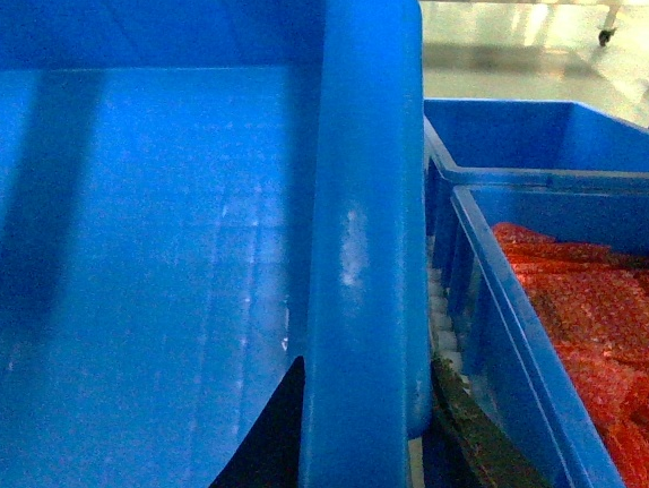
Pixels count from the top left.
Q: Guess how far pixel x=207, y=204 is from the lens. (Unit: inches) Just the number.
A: 10.1
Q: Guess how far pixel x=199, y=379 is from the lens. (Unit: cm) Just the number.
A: 22.1
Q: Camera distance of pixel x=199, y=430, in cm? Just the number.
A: 21.1
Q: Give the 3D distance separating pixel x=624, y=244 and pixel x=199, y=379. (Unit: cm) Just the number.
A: 55.5
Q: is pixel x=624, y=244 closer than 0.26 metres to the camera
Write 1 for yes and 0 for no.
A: 0
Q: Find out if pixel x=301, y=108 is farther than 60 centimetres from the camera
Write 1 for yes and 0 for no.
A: 0
